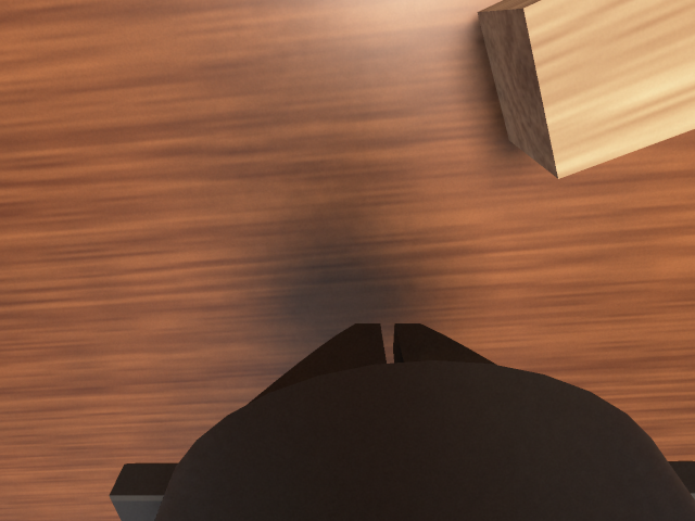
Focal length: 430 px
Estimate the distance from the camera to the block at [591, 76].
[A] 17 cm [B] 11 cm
[B]
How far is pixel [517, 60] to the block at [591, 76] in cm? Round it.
2 cm.
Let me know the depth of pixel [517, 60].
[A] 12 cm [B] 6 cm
[A]
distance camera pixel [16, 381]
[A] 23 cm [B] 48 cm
[A]
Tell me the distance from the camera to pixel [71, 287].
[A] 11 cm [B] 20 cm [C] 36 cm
[B]
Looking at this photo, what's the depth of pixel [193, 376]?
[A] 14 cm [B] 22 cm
[B]
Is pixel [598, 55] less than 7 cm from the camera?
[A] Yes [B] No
[B]
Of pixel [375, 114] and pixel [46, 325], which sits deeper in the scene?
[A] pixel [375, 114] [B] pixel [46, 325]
[B]
